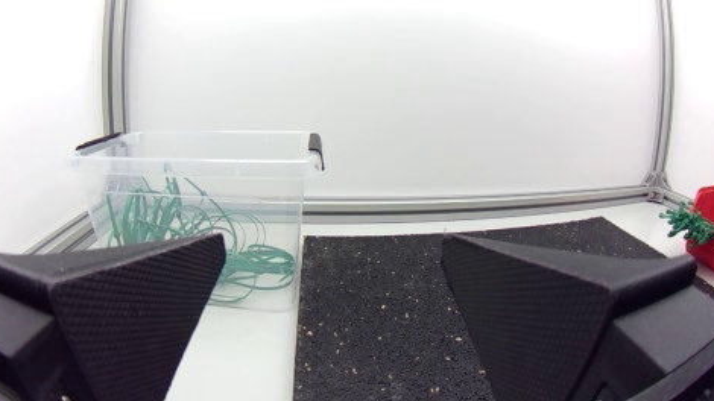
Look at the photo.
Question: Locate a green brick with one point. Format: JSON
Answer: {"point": null}

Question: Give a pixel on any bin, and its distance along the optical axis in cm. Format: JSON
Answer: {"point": [202, 184], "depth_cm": 29.6}

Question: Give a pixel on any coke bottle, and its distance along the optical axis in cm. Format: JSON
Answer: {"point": null, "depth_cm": null}

